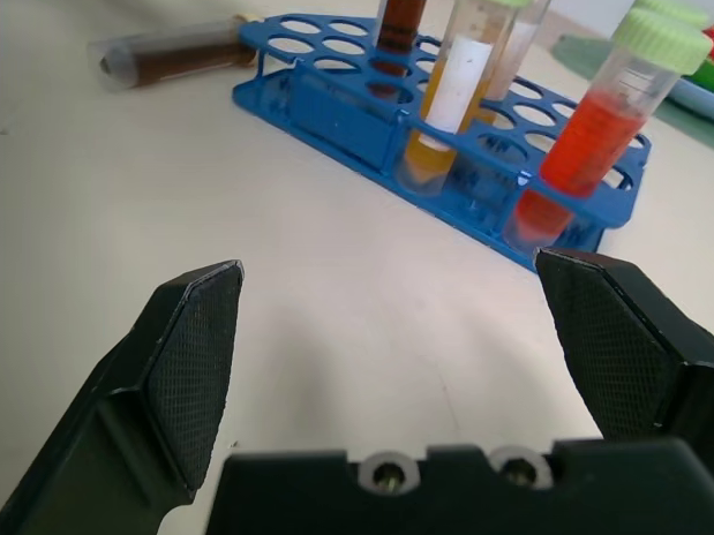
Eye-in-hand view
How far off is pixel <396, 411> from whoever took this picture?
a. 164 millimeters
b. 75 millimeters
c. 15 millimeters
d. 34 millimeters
a.
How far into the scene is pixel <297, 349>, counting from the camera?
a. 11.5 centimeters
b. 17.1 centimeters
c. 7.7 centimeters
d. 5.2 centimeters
b.
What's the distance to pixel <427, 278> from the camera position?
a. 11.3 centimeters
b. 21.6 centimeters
b.
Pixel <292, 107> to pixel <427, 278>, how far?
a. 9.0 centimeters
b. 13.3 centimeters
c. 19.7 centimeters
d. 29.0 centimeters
b.
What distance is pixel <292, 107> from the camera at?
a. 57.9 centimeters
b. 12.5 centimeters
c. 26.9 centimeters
c.
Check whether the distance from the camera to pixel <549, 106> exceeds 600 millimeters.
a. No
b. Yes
a.
